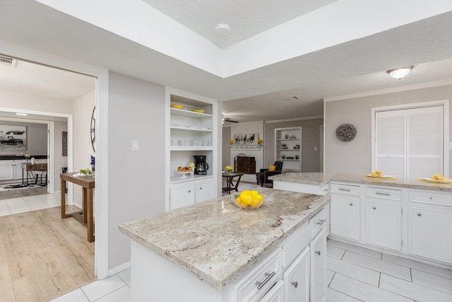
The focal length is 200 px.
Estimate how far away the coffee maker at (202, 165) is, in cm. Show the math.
Opposite edges: (201, 154), (201, 175)
Real size ≈ 36.7 cm
Apparent size = 175 - 154 = 21 px
Depth = focal length * real size / apparent size = 200 * 36.7 / 21 = 349.5 cm
